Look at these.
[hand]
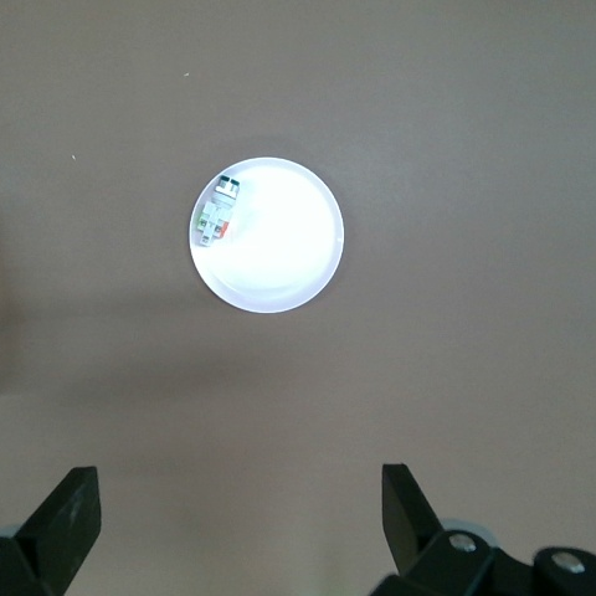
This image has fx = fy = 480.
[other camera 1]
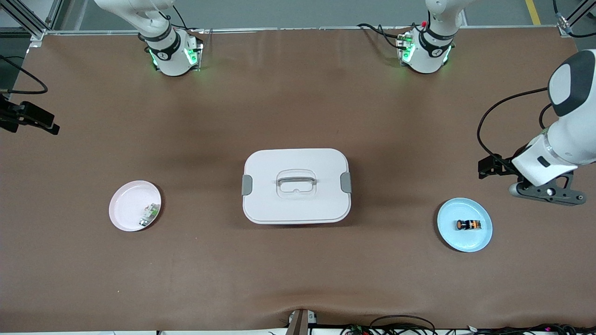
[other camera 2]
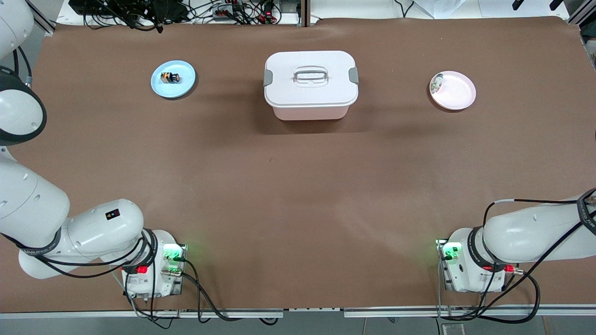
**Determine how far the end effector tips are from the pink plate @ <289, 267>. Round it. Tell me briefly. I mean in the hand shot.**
Around 44 cm to the pink plate @ <289, 267>.

